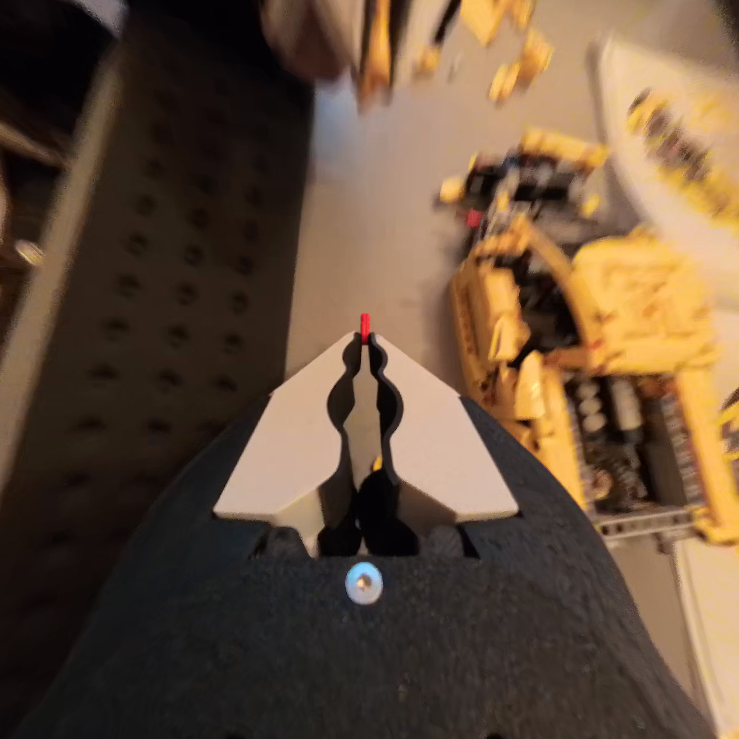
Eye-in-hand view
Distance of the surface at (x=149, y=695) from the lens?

3.9cm

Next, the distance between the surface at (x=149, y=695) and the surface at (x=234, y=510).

2.8cm

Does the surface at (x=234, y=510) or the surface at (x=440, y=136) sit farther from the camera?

the surface at (x=440, y=136)

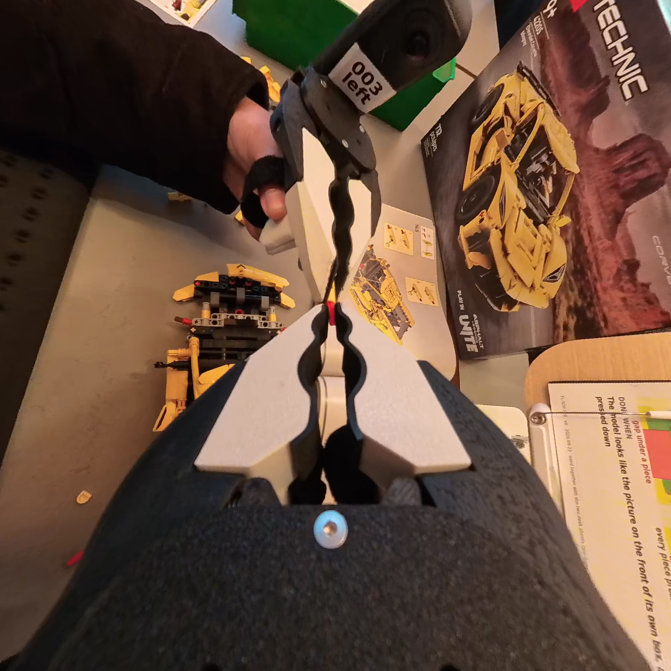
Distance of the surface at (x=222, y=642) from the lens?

3.8cm

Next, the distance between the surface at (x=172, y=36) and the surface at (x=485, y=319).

41.4cm

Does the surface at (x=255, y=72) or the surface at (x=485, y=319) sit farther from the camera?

the surface at (x=485, y=319)

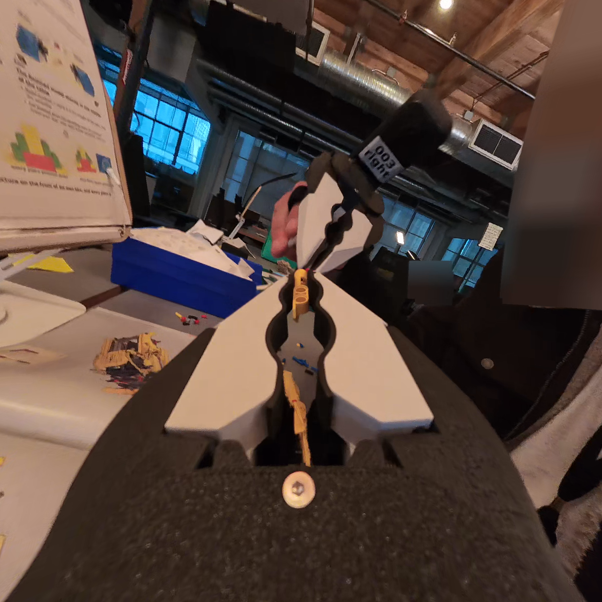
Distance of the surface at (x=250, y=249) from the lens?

164.7cm

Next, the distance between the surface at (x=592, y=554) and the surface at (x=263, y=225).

469.9cm

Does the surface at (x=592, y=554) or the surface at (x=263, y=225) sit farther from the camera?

the surface at (x=263, y=225)

